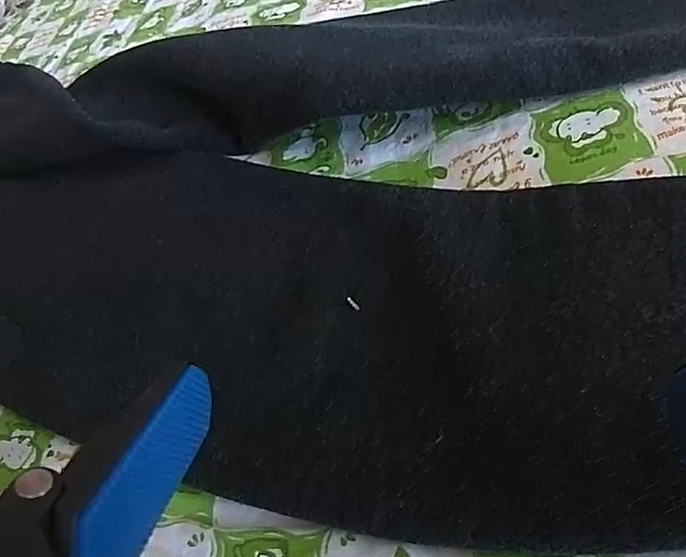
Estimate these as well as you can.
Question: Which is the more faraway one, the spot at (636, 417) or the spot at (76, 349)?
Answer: The spot at (76, 349)

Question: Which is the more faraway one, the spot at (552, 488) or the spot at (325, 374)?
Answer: The spot at (325, 374)

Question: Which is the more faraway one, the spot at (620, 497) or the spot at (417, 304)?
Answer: The spot at (417, 304)

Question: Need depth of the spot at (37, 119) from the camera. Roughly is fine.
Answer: 11 inches

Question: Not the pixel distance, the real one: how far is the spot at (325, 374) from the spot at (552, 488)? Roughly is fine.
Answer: 3 inches

